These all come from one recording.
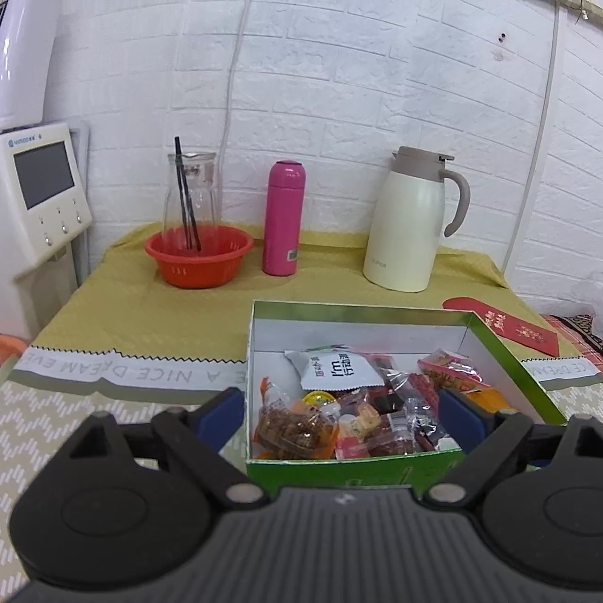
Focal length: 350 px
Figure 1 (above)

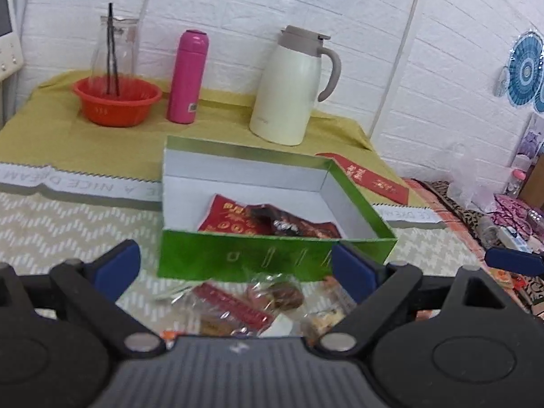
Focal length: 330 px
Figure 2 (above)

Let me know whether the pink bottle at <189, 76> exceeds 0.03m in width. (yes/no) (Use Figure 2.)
Yes
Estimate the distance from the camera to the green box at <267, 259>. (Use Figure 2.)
Approximately 0.336m
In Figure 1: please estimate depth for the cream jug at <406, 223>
Approximately 0.577m
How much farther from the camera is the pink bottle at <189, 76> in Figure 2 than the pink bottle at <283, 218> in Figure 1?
0.110m
